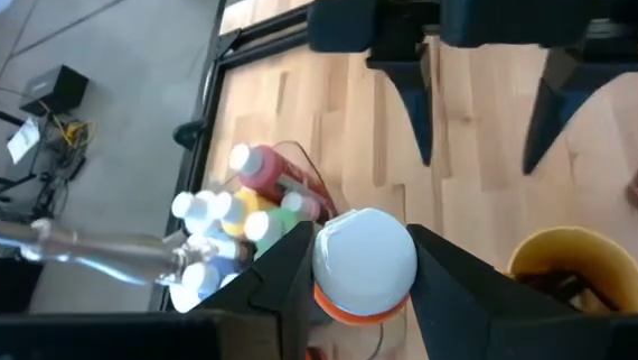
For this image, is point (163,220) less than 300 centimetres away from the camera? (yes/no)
Yes.
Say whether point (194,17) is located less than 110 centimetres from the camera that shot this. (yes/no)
No.
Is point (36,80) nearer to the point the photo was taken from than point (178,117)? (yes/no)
No.
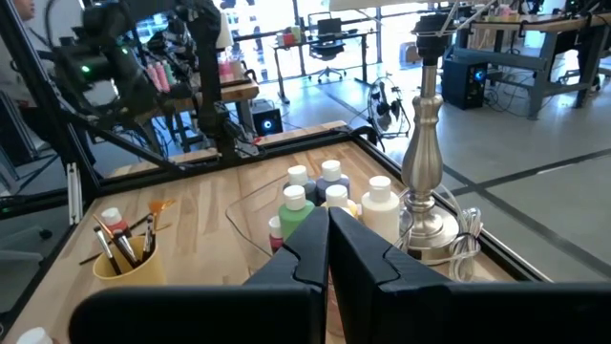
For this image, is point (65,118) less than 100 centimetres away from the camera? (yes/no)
Yes.
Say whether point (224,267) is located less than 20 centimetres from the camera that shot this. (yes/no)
No.
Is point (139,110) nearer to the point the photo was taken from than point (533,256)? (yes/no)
Yes.
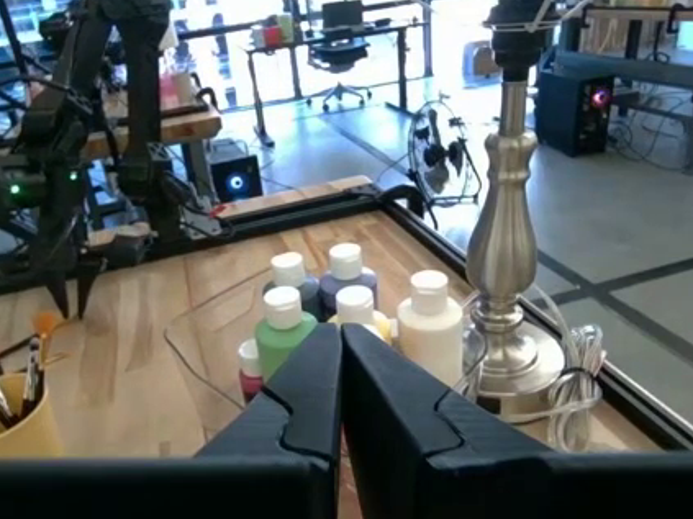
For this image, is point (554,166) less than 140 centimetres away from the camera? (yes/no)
No.
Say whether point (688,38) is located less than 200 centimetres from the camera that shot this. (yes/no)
No.
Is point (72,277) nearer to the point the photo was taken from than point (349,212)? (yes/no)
Yes.
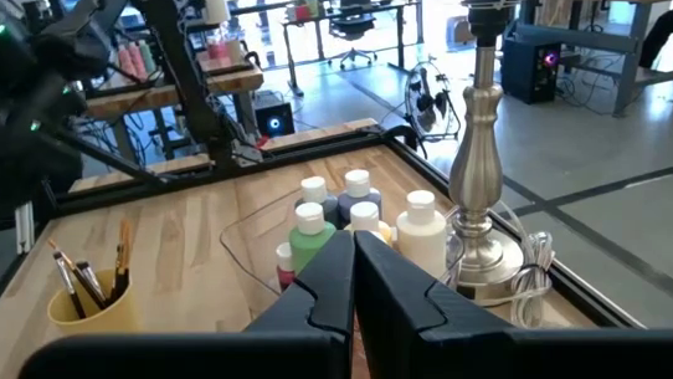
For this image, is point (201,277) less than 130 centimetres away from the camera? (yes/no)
Yes.
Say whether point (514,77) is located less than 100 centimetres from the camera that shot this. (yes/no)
No.
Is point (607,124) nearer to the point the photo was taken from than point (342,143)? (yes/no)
No.
